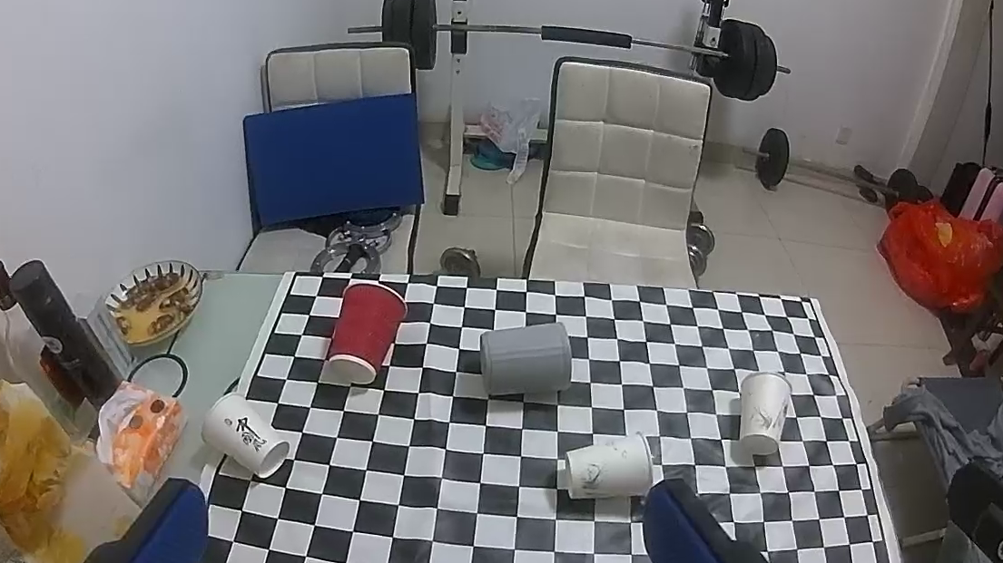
The barbell rack seen at [565, 34] is the target; the vertical direction the red cup seen at [365, 331] needs to travel in the image is up.
The grey cup seen at [526, 358], when compared with the white cup seen at [244, 435] in the photo, sits on the right.
From the camera's view, relative to the dish seen at [153, 302], the grey cup seen at [526, 358] is on the right.
Along the camera's depth axis, the red cup seen at [365, 331] relative to the barbell rack seen at [565, 34] is closer.
Carrying the red cup seen at [365, 331] to the barbell rack seen at [565, 34] means a horizontal move to the right in the frame.
the on-screen vertical direction for getting the white cup seen at [244, 435] to the barbell rack seen at [565, 34] is up
